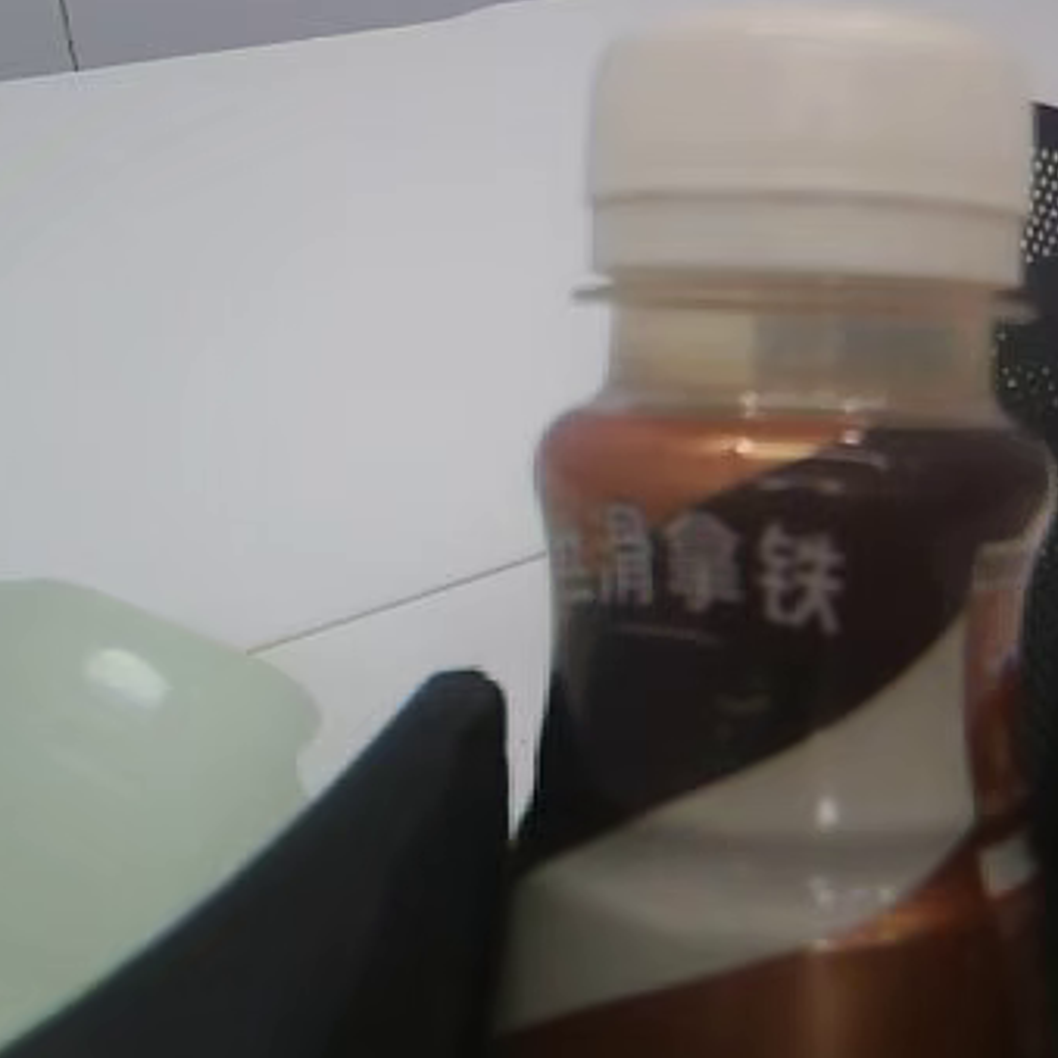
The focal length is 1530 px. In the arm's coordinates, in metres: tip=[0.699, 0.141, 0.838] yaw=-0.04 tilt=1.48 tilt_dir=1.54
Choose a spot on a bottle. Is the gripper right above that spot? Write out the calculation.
Bottle: at (769, 969)
Going straight down, the gripper lands at: (776, 794)
Gap right in the image ≈ -0.001 m
Gap up in the image ≈ -0.025 m
Image right, in the arm's axes = (cos(yaw), sin(yaw)) = (cos(-0.04), sin(-0.04)) = (0.999, -0.040)
Image up, in the arm's axes = (-sin(yaw), cos(yaw)) = (0.040, 0.999)
Move = gap right × image right + gap up × image up = -0.001 × (0.999, -0.040) + (-0.025) × (0.040, 0.999) = (-0.002, -0.025) m
Target = tip + move = (0.699, 0.141) + (-0.002, -0.025) = (0.697, 0.116) m
Distance to move = √((-0.002)² + (-0.025)²) = 0.025 m
Lined up (within 0.02 m)? 0.025 ≥ 0.02, so no
